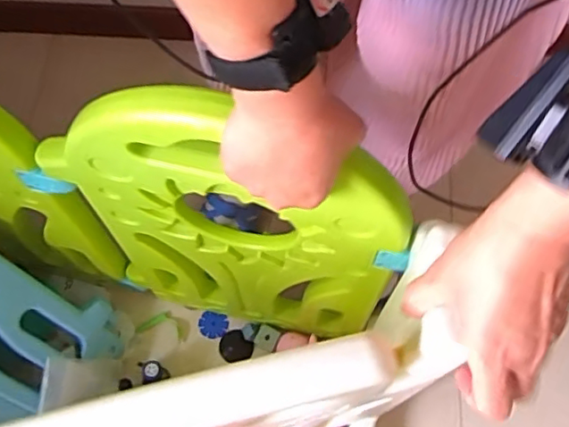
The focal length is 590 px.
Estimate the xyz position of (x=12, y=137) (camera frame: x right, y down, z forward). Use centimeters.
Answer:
(-25.8, -7.2, 55.2)

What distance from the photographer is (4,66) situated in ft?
3.730

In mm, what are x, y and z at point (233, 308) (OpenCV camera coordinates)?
(-79, 147, 913)

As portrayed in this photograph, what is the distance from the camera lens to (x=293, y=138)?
0.385 m

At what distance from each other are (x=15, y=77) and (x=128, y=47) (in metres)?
0.241

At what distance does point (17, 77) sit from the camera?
1.141 m

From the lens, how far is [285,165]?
1.310ft

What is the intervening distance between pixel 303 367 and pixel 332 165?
5.52 inches

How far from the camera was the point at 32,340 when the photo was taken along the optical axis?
0.793 m

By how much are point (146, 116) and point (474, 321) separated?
0.274m

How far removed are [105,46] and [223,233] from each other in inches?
30.77

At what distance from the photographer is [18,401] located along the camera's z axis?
0.780 metres

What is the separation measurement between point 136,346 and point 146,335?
0.89 inches

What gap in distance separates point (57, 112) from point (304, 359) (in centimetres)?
94.9

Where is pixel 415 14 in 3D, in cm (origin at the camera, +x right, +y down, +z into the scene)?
(12.5, -18.9, 57.1)

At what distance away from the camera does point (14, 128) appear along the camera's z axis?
1.809 feet

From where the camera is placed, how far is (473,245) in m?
0.368

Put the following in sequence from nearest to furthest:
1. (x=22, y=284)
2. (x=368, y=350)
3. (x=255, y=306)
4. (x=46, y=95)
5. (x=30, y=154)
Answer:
(x=368, y=350), (x=30, y=154), (x=22, y=284), (x=255, y=306), (x=46, y=95)

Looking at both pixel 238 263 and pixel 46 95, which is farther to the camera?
pixel 46 95

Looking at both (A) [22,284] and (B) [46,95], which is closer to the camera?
(A) [22,284]

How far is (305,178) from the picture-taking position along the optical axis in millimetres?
412

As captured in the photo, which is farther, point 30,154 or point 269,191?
point 30,154

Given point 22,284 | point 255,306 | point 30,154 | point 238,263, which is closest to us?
point 30,154
